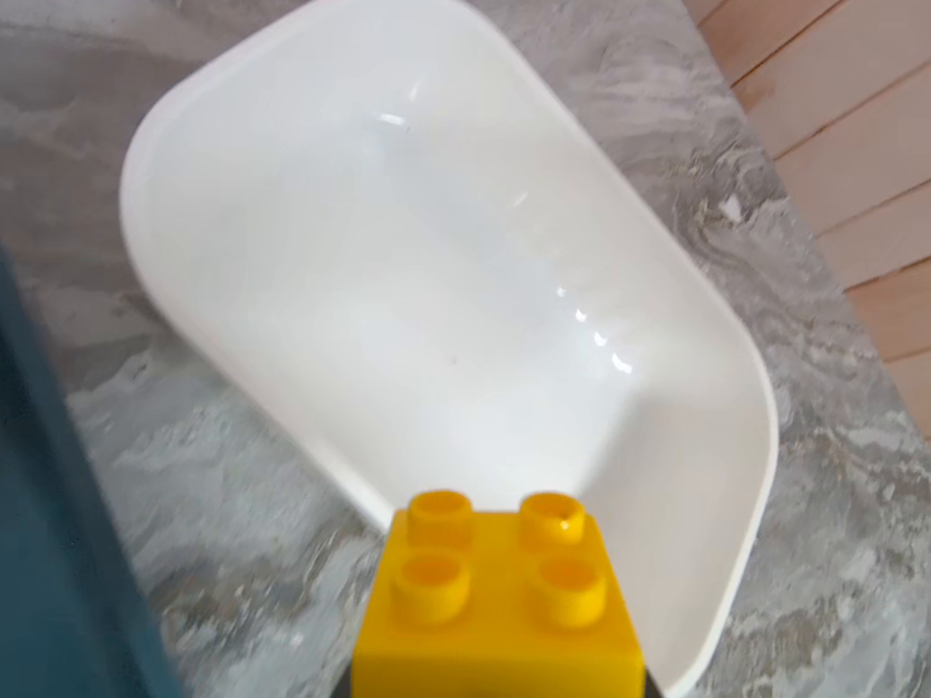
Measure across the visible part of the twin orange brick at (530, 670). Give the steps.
Actual size: about 3.1 cm
Opposite edges: (352, 670), (644, 670)
Size in pixels = 644 - 352 = 292 px
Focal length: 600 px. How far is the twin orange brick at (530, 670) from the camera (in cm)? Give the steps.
Depth = focal length * actual size / size in pixels = 600 * 3.1 / 292 = 6.4 cm
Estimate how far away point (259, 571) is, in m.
0.209
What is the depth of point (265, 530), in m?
0.213
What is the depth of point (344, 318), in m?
0.244
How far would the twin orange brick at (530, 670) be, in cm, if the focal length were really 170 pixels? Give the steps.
Depth = focal length * actual size / size in pixels = 170 * 3.1 / 292 = 1.8 cm
